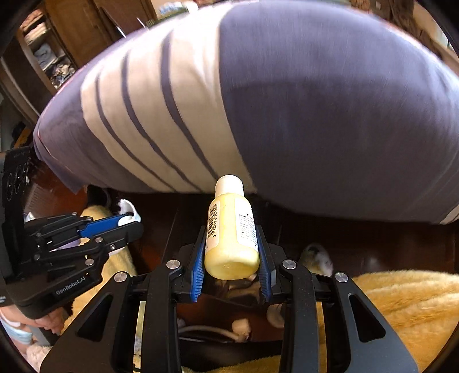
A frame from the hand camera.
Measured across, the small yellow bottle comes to 28mm.
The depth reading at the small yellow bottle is 83mm.
